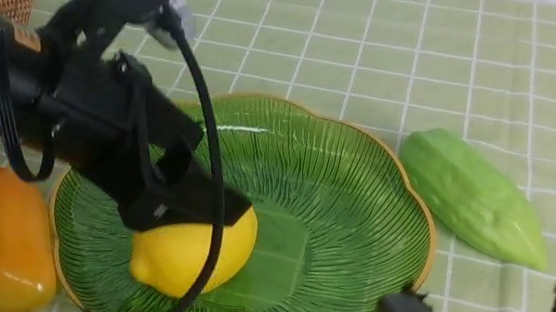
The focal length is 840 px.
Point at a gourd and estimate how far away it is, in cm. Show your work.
Location: (478, 202)
Edge pixels: (406, 140), (547, 264)
Apparent size = √((547 - 406)² + (264 - 140)²) = 188 px
True size ≈ 12.5 cm
Distance = focal length × true size / apparent size = 840 × 12.5 / 188 = 55.9 cm
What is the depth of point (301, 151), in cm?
63.0
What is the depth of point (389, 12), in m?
0.81
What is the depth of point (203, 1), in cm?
83.6
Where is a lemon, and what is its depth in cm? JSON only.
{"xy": [167, 260], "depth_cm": 49.5}
